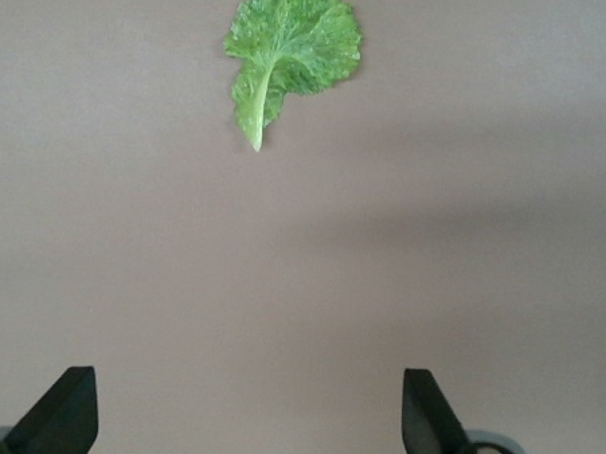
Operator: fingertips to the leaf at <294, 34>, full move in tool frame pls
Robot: 0.9 in to the right; 7.6 in up; 14.1 in forward
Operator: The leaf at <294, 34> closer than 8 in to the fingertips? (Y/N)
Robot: N
